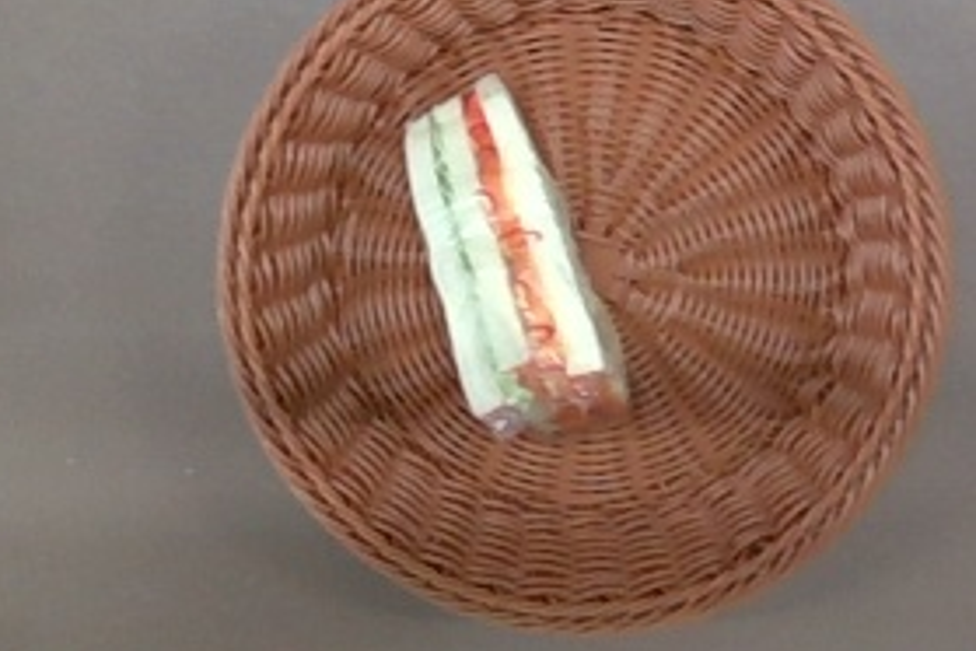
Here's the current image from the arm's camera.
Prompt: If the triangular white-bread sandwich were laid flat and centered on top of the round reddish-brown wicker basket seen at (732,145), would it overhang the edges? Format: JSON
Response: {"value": "no"}

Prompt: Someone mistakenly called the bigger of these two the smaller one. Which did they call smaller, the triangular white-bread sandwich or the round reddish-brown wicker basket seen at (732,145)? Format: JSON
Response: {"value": "the round reddish-brown wicker basket"}

